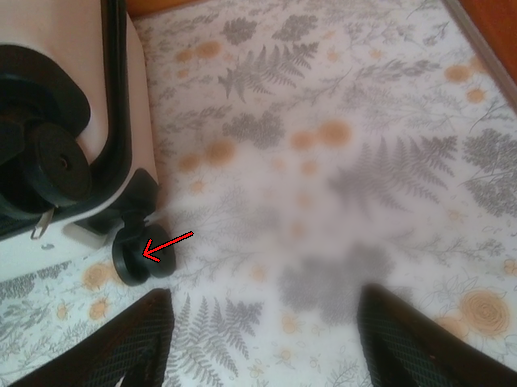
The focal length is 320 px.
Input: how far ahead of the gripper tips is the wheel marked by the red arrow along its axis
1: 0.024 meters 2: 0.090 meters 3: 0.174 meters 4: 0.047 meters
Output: 3
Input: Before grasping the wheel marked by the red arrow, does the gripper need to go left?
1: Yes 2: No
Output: 1
